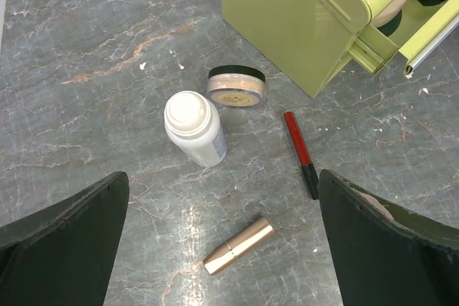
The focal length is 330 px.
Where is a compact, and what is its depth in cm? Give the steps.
Location: (236, 85)
Endpoints: (207, 86), (265, 86)
Size in pixels = 265 - 207 = 58 px
True size: about 6.0 cm
Distance from the camera = focal length * true size / size in pixels = 330 * 6.0 / 58 = 34.1 cm
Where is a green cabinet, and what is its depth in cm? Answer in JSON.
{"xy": [279, 22], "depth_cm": 30.8}
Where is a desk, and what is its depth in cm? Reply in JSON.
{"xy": [88, 45], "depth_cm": 40.9}
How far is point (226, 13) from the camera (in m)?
0.39
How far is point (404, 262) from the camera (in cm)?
7.9
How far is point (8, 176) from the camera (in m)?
0.38
